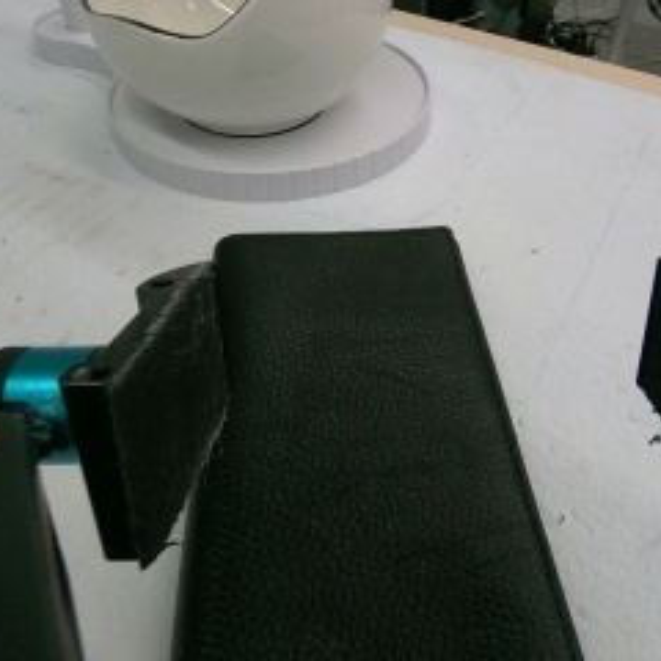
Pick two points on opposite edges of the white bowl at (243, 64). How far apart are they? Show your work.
True span ≈ 10.5 cm
Opposite edges: (111, 67), (362, 67)
Span in the image = 362 - 111 = 251 px
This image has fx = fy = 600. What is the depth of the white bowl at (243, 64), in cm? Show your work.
Depth = focal length * true span / span in the image = 600 * 10.5 / 251 = 25.1 cm
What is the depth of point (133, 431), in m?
0.076
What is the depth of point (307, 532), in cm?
15.0
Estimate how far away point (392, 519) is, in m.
0.153
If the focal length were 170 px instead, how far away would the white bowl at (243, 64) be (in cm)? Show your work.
Depth = focal length * true span / span in the image = 170 * 10.5 / 251 = 7.1 cm
